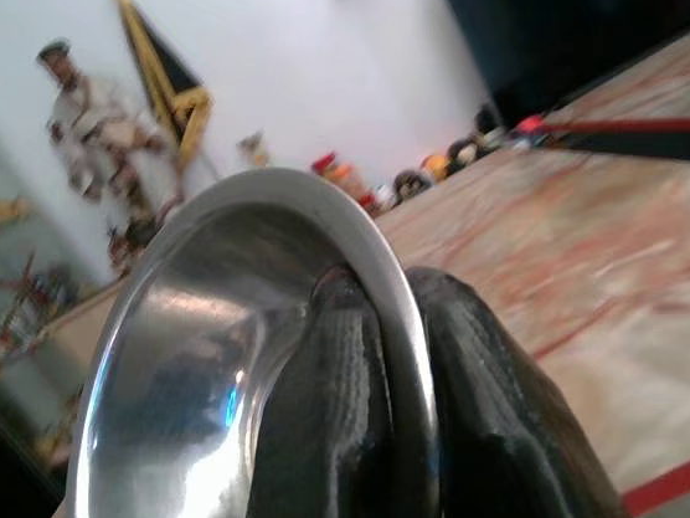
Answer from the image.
Operator: Which of the spot at (500, 350) or the spot at (281, 287) is the shorter distance from the camera? Return JSON.
Robot: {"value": "spot at (500, 350)"}
Operator: Compared with the spot at (268, 358), is the spot at (500, 353) farther from the camera? Return JSON.
Robot: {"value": false}
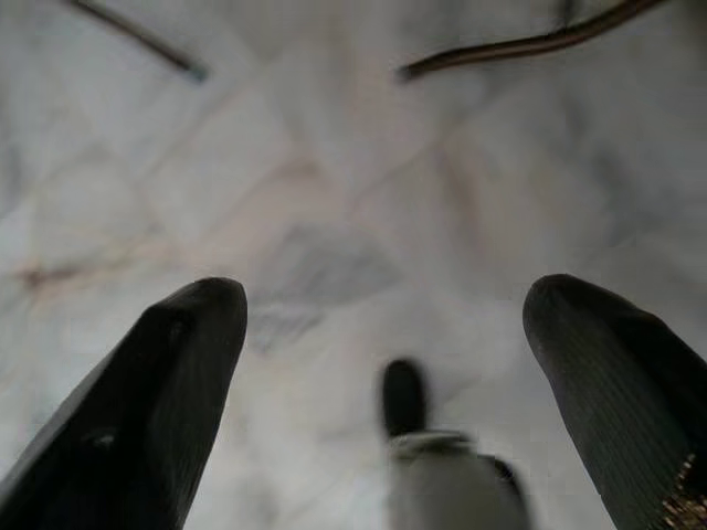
Operator: Which of the spot at (201, 106) or the spot at (298, 293) is the shorter distance from the camera? Return JSON.
Robot: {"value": "spot at (298, 293)"}
Operator: Compared with the spot at (688, 66), is the spot at (293, 294) farther from the camera? Return JSON.
Robot: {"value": false}
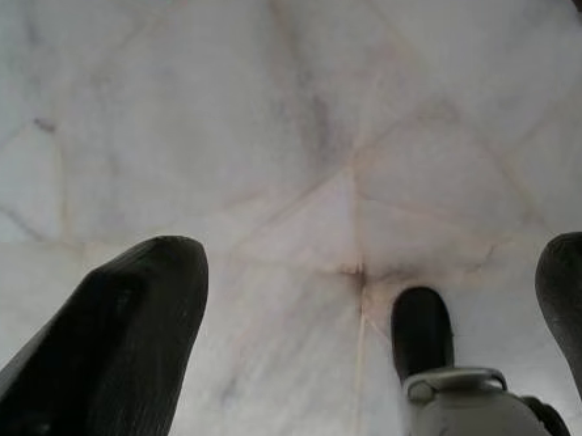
Operator: Which of the spot at (47, 60) or the spot at (88, 308) is the shorter distance from the camera? Return JSON.
Robot: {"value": "spot at (88, 308)"}
